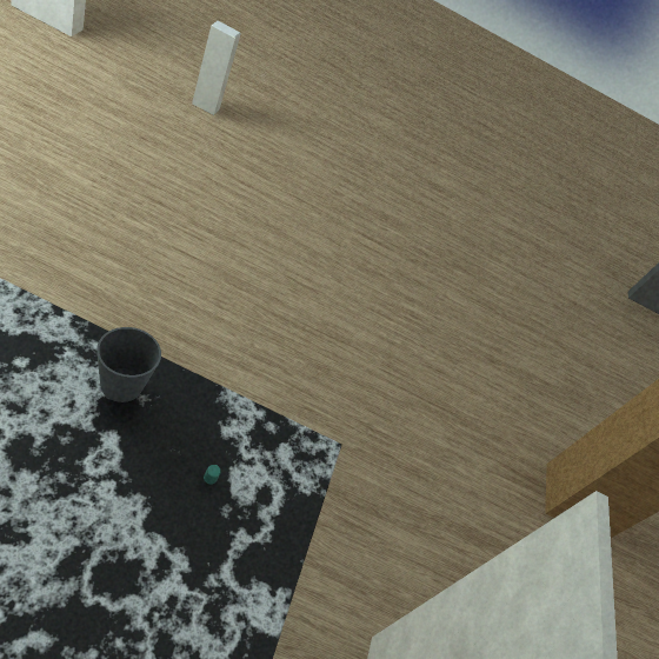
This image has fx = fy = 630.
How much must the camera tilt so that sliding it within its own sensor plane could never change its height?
About 45°
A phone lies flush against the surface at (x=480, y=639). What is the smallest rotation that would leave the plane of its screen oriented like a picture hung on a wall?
About 0°
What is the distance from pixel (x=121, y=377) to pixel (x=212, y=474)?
About 18 centimeters
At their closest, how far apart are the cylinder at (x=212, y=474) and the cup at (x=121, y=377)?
About 15 centimeters
